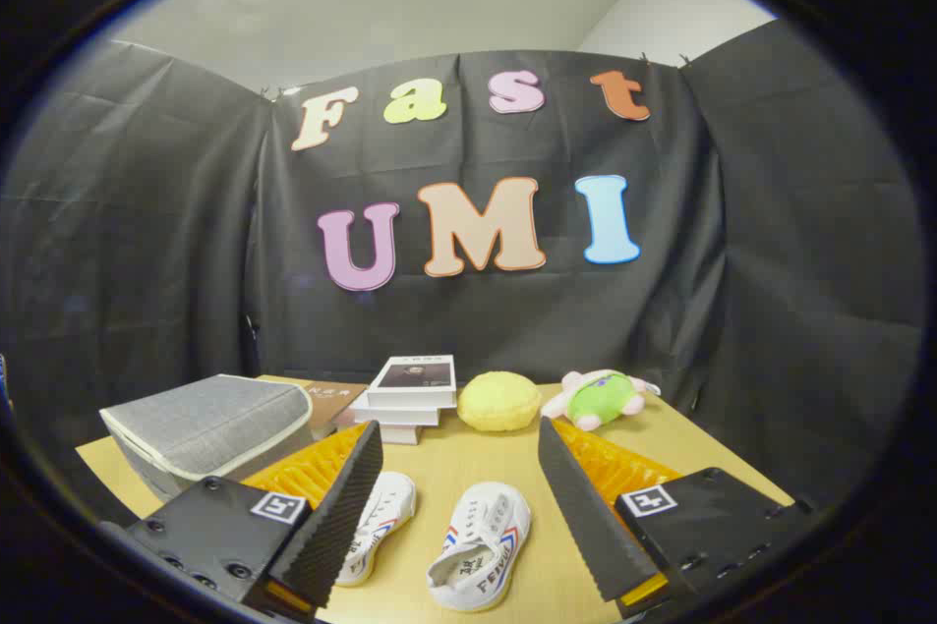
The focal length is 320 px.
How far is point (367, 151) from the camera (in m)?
1.056
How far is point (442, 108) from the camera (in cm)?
99.7
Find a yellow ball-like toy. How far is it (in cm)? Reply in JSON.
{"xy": [498, 402], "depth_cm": 58.3}
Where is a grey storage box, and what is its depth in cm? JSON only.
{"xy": [218, 426], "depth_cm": 26.6}
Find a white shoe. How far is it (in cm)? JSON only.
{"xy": [389, 505], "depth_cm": 32.4}
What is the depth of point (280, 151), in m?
1.089
